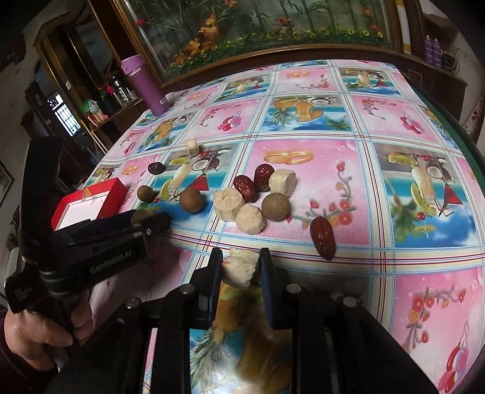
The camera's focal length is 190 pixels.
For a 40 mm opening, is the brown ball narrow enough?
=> Yep
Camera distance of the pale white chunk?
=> 106 mm
